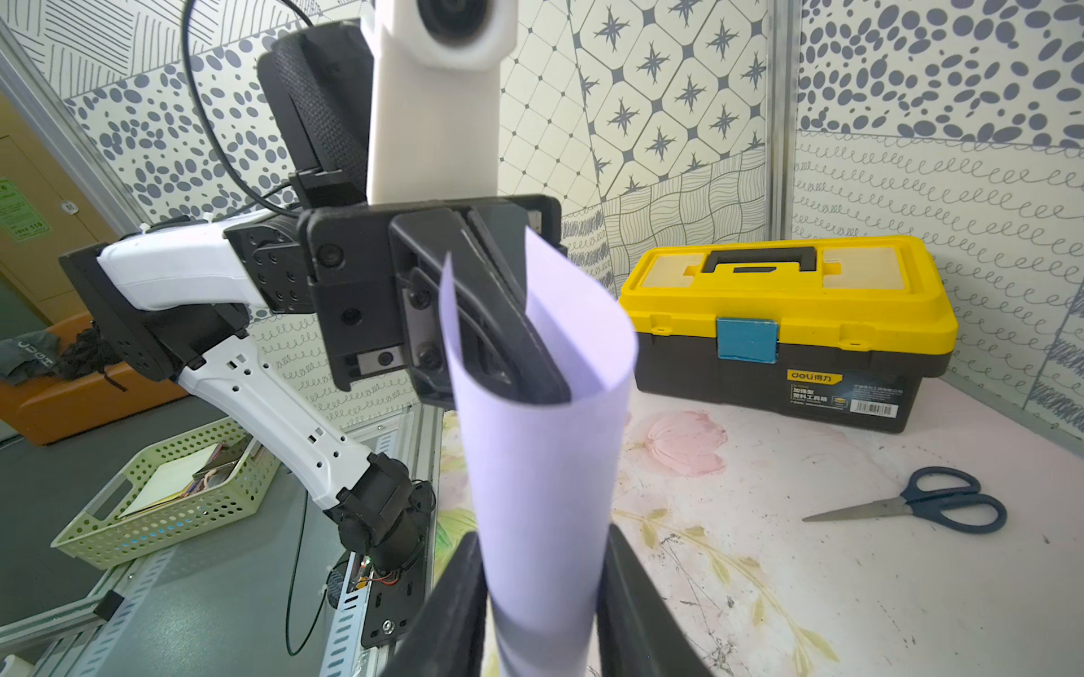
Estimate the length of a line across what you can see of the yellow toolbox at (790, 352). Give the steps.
Physical size ≈ 21.9 cm
Endpoints: (785, 241), (793, 414)
Size in the image = √((793 - 785)² + (414 - 241)²) = 173 px
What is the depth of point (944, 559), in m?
0.354
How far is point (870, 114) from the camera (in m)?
0.525
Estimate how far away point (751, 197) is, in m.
0.726
